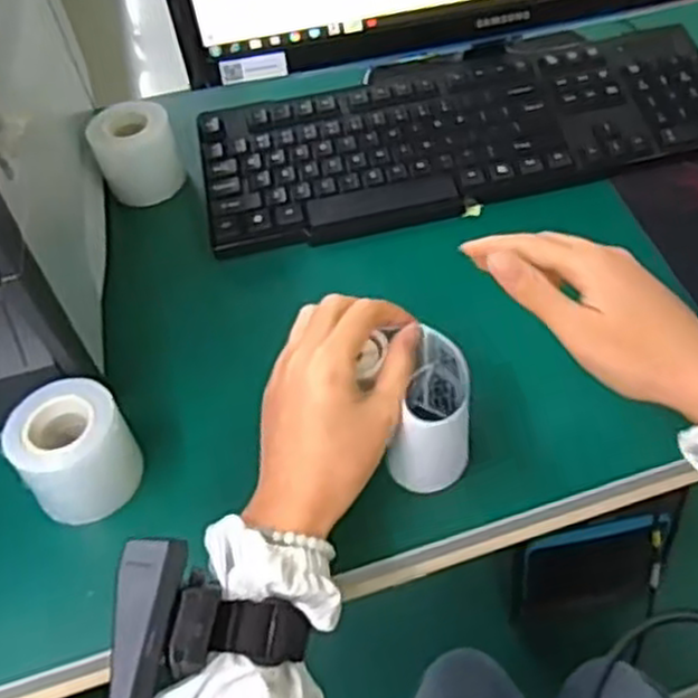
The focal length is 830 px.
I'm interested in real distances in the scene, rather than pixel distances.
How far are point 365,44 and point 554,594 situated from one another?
2.178ft

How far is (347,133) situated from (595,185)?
20.6cm

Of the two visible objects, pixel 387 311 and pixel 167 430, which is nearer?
pixel 387 311

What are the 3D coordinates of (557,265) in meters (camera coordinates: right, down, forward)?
(0.109, -0.044, 0.422)

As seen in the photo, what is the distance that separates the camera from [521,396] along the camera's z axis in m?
0.529

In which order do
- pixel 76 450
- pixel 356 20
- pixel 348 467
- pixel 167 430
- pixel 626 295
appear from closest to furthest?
pixel 626 295, pixel 348 467, pixel 76 450, pixel 167 430, pixel 356 20

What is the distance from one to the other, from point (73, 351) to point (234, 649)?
0.683 feet

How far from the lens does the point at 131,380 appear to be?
0.579 meters

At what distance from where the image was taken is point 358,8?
61.1 cm

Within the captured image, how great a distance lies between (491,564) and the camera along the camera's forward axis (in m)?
1.060

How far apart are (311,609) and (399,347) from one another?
5.60 inches

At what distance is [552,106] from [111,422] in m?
0.412

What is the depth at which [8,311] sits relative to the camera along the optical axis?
1.650 ft

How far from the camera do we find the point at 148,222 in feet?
2.228

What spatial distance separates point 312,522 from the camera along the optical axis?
42.6 centimetres

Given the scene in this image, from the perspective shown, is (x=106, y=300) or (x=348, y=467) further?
(x=106, y=300)

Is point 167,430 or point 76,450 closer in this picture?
point 76,450

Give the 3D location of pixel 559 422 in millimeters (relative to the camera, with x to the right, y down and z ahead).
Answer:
(132, 44, 515)

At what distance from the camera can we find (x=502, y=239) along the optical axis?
1.488 feet

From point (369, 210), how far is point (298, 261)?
67mm

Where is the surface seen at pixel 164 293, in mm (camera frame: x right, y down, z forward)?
(-132, -43, 618)

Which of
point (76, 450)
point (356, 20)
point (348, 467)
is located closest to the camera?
point (348, 467)

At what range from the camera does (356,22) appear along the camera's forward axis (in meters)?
0.619
